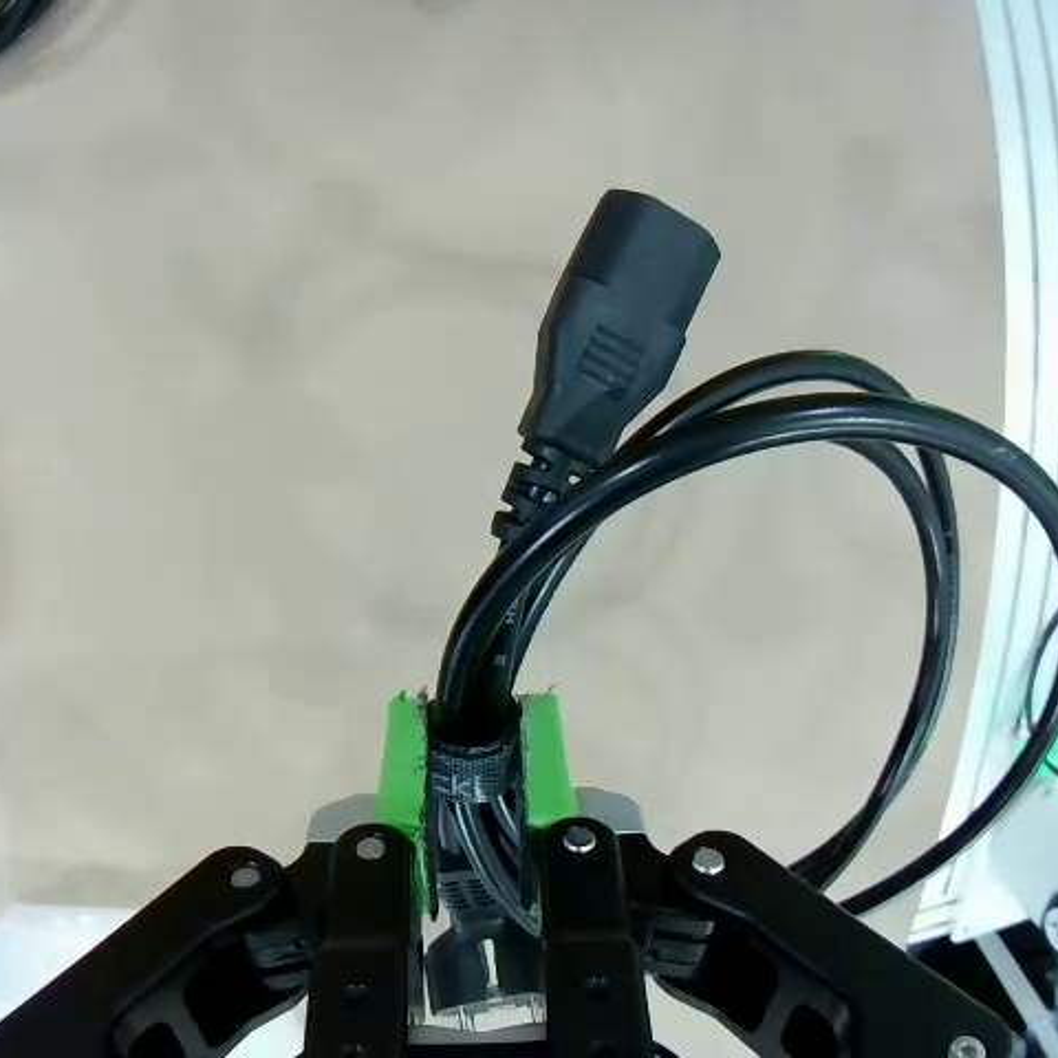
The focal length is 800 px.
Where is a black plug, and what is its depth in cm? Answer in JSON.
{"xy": [616, 322], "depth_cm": 12.0}
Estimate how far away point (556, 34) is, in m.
0.248
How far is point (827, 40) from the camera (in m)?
0.245
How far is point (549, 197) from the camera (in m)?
0.269
